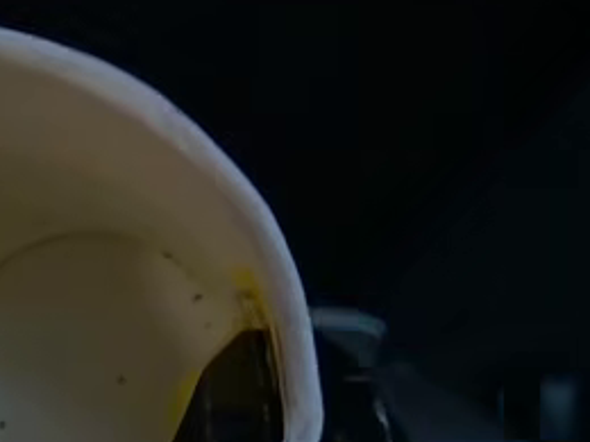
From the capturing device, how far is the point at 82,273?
0.142 meters

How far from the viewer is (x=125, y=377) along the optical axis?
14.2 cm

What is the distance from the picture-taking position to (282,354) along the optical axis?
8.3 centimetres

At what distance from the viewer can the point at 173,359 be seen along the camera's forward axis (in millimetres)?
139

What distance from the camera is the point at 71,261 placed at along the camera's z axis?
14.2 centimetres

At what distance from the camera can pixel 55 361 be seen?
14.5 centimetres

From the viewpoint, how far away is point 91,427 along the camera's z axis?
14.4 cm

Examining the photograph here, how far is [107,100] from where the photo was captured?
7.7 cm

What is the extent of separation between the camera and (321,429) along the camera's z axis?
0.256 feet
